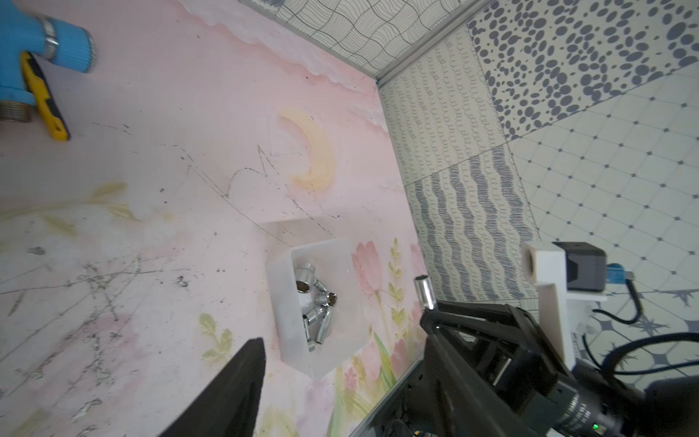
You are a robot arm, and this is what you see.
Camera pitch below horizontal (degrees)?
40
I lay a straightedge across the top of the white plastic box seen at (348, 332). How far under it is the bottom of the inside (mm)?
71
